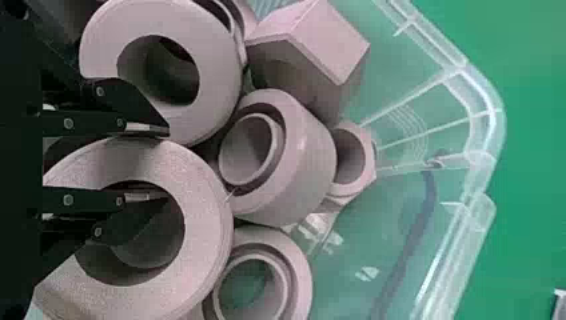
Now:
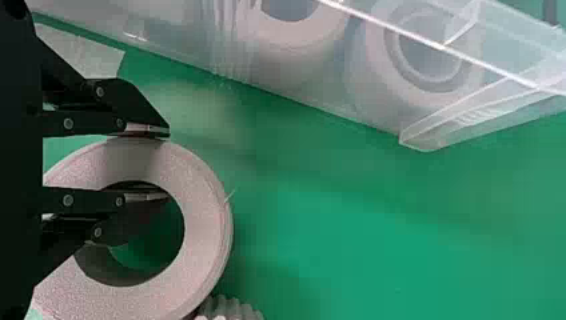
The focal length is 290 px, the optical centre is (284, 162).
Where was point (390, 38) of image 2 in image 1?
out of view
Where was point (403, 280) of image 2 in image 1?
out of view
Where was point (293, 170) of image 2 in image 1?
out of view
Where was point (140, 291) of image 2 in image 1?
moved
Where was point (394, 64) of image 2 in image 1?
out of view
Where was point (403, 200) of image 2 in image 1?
out of view
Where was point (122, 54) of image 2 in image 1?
out of view
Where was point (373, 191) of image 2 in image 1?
out of view
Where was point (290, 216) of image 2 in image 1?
out of view
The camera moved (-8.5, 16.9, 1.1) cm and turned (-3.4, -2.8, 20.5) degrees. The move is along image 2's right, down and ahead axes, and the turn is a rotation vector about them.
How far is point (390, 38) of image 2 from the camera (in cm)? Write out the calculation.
Same point in image 1: out of view, so can't triangulate
Depth by eye ≈ 13.1 cm
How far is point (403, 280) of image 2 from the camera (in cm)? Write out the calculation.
Same point in image 1: out of view, so can't triangulate
Depth by eye ≈ 22.4 cm
